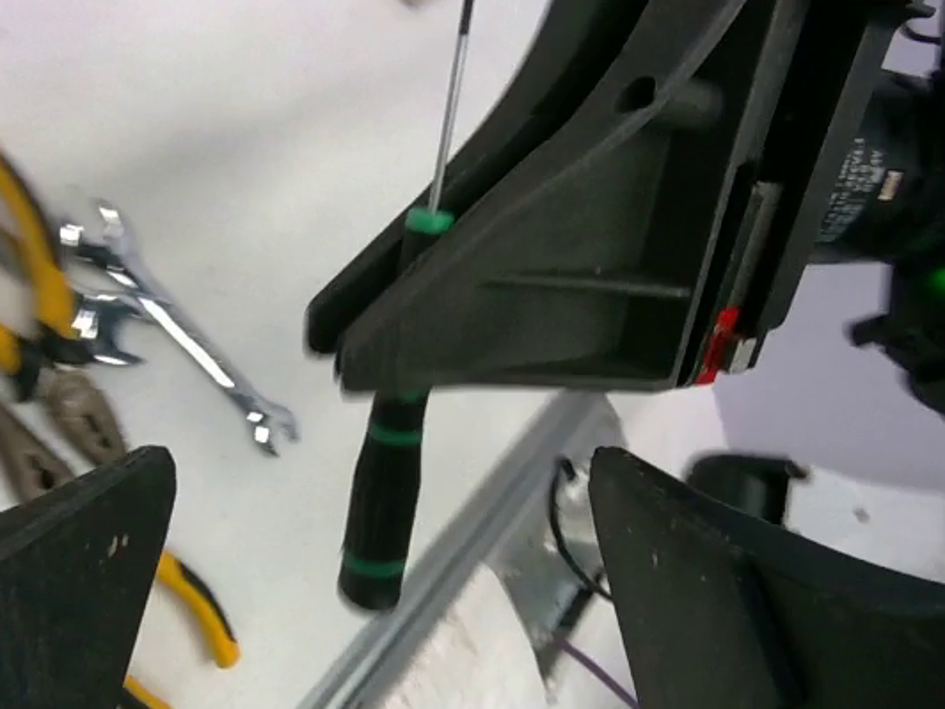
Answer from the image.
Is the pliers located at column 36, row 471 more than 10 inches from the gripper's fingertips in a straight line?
no
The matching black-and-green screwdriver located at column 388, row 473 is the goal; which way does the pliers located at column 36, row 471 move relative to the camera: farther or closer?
closer
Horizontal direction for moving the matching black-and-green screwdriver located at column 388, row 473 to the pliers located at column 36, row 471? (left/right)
left
